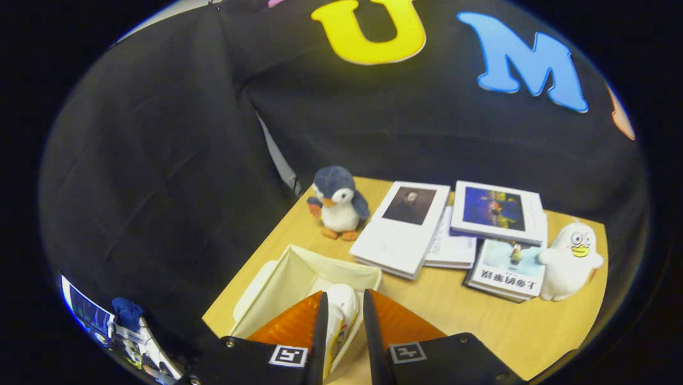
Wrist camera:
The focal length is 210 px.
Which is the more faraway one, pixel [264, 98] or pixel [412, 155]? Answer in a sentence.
Pixel [264, 98] is the farther one.
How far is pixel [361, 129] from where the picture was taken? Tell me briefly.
Somewhere near 72.1 centimeters.
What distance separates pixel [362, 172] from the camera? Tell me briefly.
Looks like 85.7 centimeters.
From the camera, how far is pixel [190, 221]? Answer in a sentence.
It's about 76.4 centimeters away.
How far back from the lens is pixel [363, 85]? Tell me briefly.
59.0 centimeters or so.
